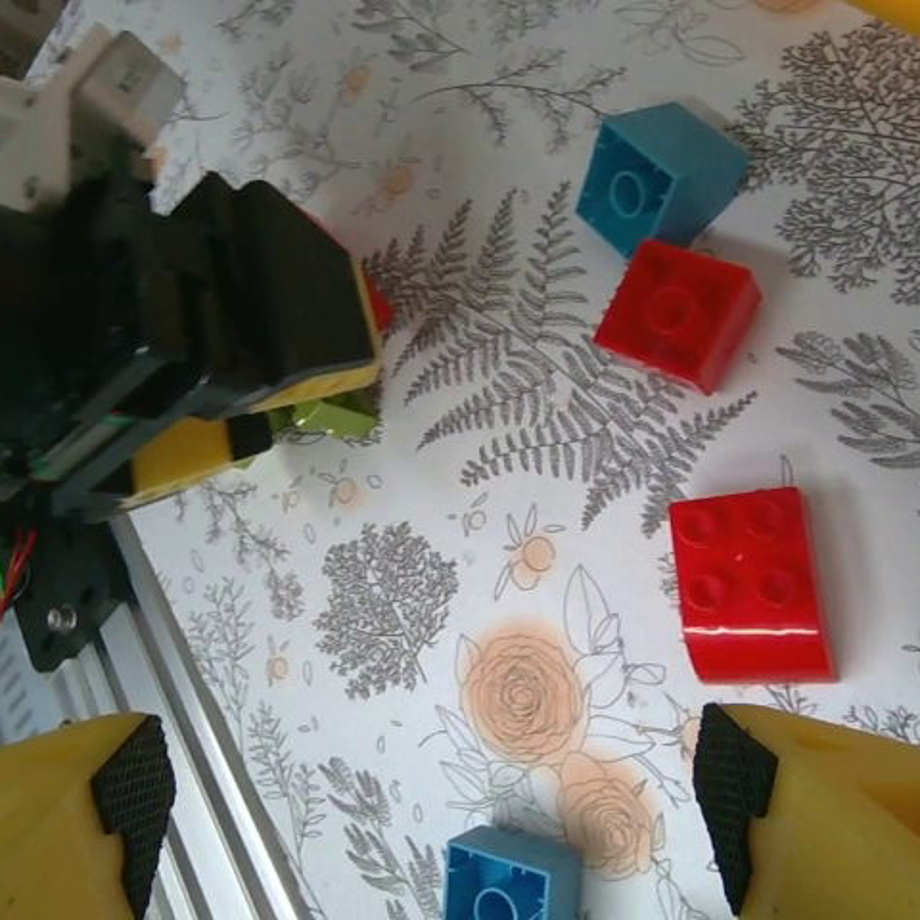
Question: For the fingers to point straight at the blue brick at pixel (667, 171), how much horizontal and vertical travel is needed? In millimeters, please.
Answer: Right 64 millimeters / up 58 millimeters

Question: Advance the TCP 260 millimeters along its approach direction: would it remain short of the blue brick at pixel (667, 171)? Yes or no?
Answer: No

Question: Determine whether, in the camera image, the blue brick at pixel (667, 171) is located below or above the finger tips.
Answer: Above

